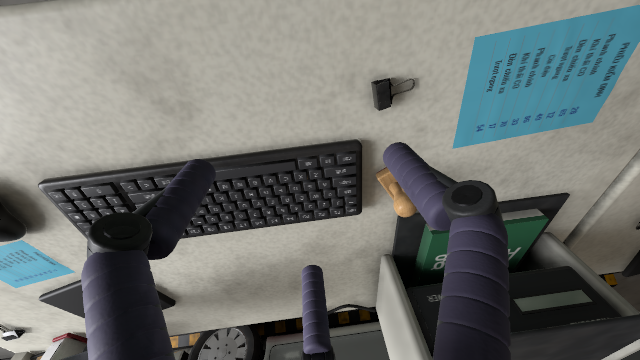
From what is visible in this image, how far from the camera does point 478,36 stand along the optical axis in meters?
0.27

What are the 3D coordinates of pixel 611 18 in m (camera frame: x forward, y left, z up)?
(0.276, -0.333, 0.184)

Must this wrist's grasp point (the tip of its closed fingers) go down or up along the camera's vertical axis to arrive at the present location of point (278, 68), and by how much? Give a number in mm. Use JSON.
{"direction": "up", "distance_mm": 142}

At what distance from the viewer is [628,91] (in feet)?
1.10

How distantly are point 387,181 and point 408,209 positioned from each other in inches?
2.31

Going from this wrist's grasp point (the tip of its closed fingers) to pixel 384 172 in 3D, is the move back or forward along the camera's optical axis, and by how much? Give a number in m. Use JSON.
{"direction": "forward", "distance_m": 0.235}

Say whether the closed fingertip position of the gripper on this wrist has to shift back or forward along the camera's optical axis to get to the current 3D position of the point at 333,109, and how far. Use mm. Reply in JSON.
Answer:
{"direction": "forward", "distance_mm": 181}

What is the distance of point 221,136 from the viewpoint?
0.32m

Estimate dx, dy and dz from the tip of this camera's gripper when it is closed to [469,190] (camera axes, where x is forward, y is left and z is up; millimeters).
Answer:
(-58, -52, 12)

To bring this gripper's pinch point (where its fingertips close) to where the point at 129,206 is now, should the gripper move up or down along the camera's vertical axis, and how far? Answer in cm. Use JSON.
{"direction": "down", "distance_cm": 2.3}

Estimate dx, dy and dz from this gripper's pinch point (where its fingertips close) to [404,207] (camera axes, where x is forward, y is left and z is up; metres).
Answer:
(0.199, -0.122, -0.022)

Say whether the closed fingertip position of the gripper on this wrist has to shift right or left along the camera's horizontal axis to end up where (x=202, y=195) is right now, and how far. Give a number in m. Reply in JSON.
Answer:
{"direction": "left", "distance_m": 0.040}

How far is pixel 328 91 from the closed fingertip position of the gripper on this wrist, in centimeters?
20.8

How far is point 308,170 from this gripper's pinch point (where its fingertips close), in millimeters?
219

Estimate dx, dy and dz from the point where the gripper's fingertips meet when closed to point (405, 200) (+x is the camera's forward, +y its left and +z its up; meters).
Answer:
(0.200, -0.124, -0.013)

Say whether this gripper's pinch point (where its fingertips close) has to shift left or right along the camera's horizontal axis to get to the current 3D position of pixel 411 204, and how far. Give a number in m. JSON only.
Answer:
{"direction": "right", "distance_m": 0.131}

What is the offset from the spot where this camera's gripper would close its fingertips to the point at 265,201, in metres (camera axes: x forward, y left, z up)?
(0.240, 0.075, -0.017)

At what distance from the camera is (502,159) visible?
387 millimetres

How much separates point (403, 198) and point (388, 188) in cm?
4.8
